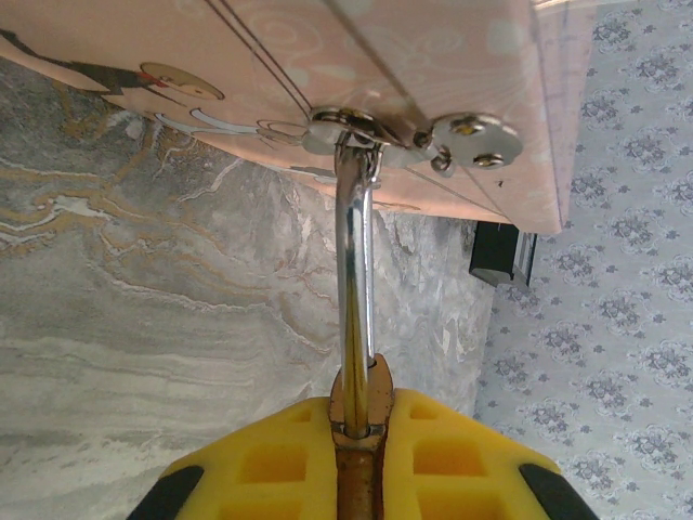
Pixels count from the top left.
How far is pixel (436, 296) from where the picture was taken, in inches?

Roughly 13.2 in.

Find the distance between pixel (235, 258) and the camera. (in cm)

Approximately 13.1 cm.

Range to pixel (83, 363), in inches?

3.7 in from the camera.

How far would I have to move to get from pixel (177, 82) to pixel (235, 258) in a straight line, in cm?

Somewhere around 6.8 cm.

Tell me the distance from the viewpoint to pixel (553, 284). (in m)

I'd estimate 0.635 m.

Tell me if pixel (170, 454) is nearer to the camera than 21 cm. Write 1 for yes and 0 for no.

1

